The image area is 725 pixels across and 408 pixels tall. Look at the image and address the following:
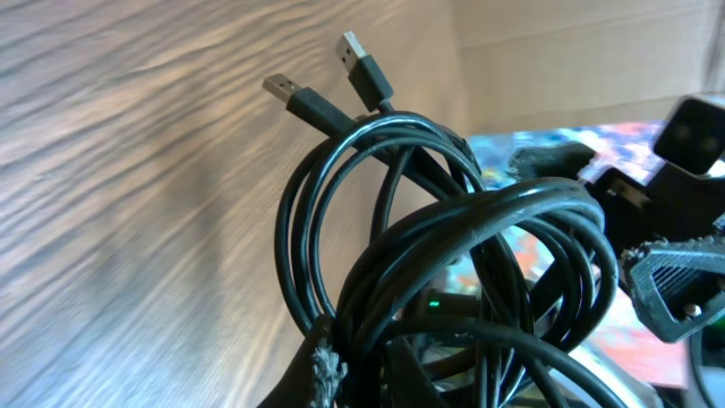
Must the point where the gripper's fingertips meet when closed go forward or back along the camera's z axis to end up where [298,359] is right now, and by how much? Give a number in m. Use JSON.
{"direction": "back", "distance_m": 0.027}

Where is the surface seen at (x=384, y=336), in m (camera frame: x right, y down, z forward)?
(0.005, 0.032, 0.089)

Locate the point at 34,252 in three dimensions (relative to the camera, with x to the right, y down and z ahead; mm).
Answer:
(-121, 18, 134)

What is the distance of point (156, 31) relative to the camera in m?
0.178

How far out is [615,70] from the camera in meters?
0.733

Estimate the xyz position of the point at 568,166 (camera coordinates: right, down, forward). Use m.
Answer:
(0.154, -0.029, 0.276)

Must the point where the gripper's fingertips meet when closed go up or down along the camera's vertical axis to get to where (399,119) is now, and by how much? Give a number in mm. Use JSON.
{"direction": "up", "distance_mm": 63}

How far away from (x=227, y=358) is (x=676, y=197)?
30.1cm

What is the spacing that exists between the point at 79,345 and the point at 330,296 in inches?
7.54

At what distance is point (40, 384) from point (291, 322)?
0.151m

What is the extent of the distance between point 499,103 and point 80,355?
0.873m

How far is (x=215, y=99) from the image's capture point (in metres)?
0.210

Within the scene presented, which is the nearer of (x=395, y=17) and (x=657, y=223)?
(x=657, y=223)

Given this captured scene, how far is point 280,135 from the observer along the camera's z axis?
26.0 cm

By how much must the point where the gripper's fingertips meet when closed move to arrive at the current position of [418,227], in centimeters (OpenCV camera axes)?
(1.5, -2.8, 0.2)

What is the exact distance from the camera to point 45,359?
0.450ft

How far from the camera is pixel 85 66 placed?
0.150m

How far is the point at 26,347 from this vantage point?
0.132 meters

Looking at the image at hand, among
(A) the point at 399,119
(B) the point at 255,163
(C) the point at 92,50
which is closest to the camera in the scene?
(A) the point at 399,119

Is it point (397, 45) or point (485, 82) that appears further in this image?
point (485, 82)

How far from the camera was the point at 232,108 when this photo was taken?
222 millimetres

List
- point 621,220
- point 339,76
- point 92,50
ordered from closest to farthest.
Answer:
point 92,50 → point 621,220 → point 339,76

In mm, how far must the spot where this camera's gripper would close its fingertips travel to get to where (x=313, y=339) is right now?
21

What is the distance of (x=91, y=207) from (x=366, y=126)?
121 millimetres

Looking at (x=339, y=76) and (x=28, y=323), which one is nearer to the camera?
(x=28, y=323)

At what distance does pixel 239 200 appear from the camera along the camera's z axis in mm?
225

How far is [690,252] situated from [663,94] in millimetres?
742
